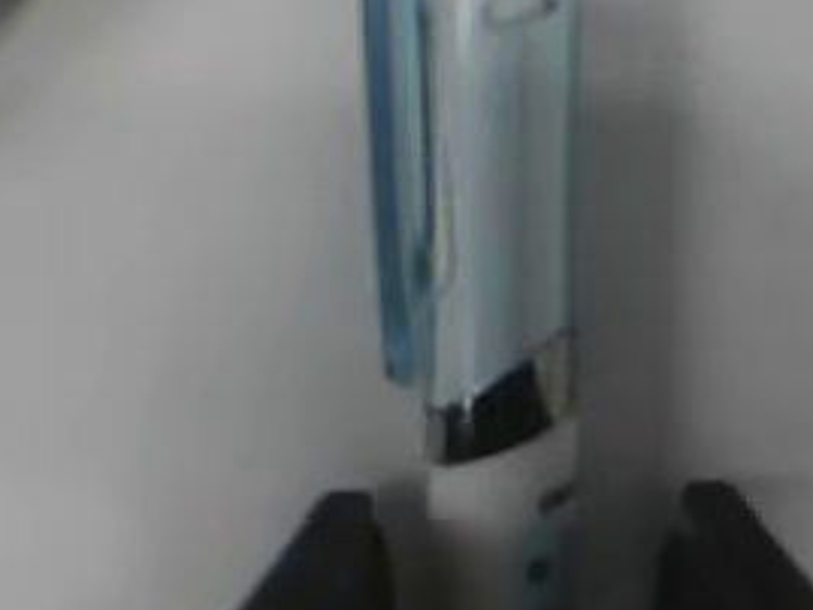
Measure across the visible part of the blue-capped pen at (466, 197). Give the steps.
Physical size: about 1.4 cm
Edges: (373, 197), (572, 197)
Size in the image = 572 - 373 = 199 px
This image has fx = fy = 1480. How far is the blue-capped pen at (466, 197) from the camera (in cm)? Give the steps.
Depth = focal length * physical size / size in the image = 1480 * 1.4 / 199 = 10.4 cm
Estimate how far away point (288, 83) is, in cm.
11.3
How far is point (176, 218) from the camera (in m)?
0.12
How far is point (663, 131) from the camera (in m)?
0.11
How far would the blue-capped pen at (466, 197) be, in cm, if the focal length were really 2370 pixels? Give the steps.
Depth = focal length * physical size / size in the image = 2370 * 1.4 / 199 = 16.7 cm
